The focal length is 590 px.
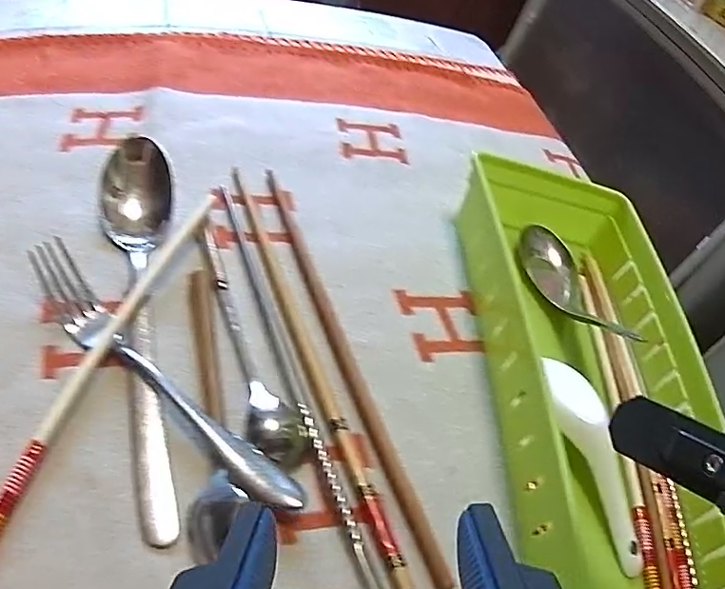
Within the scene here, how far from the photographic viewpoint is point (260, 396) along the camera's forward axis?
0.790 feet

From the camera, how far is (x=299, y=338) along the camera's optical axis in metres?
0.265

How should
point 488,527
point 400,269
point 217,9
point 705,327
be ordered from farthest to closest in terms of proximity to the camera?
point 705,327 → point 217,9 → point 400,269 → point 488,527

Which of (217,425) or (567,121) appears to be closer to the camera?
(217,425)

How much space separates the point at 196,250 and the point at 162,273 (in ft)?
0.076

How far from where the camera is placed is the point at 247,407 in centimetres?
23.7

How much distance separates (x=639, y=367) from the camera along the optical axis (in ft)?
1.043

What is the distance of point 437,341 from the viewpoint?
294 millimetres

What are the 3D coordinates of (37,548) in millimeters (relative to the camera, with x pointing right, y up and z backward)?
(-120, -90, -175)

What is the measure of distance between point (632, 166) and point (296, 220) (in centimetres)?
63.3

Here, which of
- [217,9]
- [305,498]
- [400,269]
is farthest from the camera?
[217,9]

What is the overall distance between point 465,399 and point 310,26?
0.379 m

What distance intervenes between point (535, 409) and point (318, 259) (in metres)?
0.135

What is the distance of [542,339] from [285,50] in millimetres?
299

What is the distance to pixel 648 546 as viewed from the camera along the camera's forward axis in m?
0.240

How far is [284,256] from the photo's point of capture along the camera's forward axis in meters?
0.300

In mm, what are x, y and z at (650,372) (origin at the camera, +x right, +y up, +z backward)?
(168, -42, -310)

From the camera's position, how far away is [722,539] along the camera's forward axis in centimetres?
23.0

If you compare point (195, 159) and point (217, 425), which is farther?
point (195, 159)

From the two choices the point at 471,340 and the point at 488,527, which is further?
the point at 471,340

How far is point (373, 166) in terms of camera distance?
37.0 cm

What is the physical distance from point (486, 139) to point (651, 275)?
0.175 metres

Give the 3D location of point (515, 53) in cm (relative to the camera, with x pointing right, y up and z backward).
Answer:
(27.8, 45.2, -99.5)
